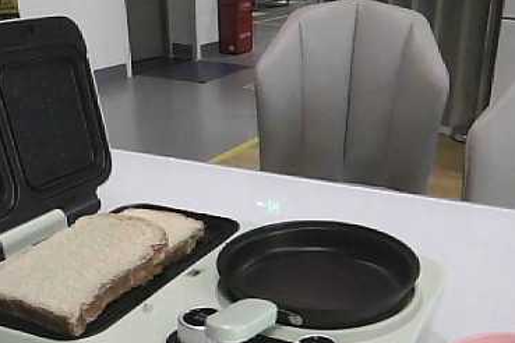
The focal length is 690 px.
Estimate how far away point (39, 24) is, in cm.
61.0
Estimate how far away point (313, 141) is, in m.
1.838
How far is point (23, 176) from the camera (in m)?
0.611
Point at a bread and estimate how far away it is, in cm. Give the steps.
Position in the image: (63, 280)
Opposite edges: (13, 313), (163, 230)
Apparent size = sqrt((163 - 13)^2 + (313 - 230)^2) = 171 px
Physical size ≈ 13.2 cm
Depth = focal length * physical size / apparent size = 690 * 13.2 / 171 = 53.3 cm
